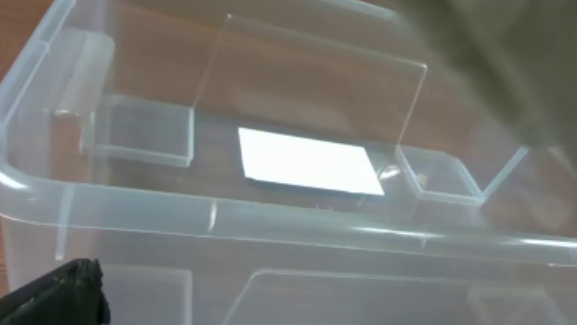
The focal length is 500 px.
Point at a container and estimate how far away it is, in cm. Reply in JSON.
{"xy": [8, 176], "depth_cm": 14.4}
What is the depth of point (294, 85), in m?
0.441
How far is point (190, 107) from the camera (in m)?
0.424
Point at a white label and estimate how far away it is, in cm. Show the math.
Location: (308, 162)
Edges: (241, 153), (375, 173)
Span in pixels = √((375 - 241)² + (173 - 153)²) = 135 px
Real span ≈ 12.1 cm
Distance = focal length × real span / span in pixels = 500 × 12.1 / 135 = 44.8 cm
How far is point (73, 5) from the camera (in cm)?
24.1
